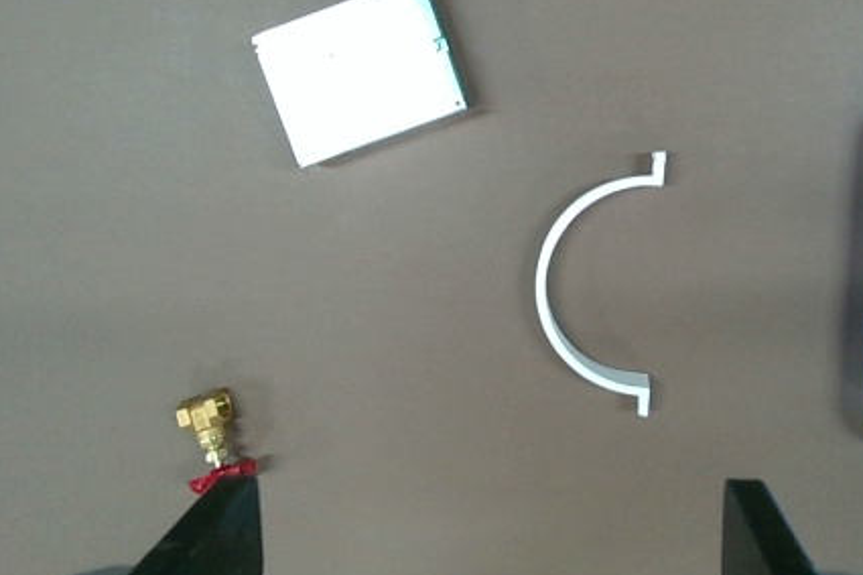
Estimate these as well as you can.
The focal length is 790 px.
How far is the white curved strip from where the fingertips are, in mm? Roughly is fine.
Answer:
446 millimetres.
